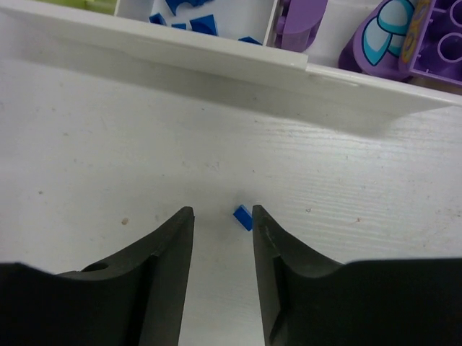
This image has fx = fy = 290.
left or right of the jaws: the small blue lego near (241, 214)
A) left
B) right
B) right

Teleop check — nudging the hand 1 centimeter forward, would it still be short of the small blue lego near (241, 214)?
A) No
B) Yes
B) Yes

